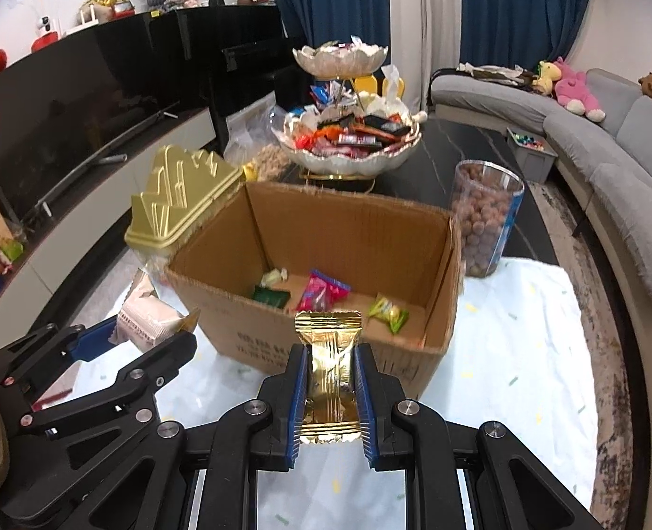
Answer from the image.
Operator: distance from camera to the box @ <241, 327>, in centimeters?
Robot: 22.9 centimeters.
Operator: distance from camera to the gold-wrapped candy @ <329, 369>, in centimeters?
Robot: Maybe 11.4 centimeters.
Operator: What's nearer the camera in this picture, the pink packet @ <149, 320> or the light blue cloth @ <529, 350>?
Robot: The pink packet, I think.
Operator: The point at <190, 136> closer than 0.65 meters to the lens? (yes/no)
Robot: No
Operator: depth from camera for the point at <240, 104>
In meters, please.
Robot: The camera is 1.721 meters from the point at <240, 104>.
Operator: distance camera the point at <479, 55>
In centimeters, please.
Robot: It's 170.4 centimeters away.
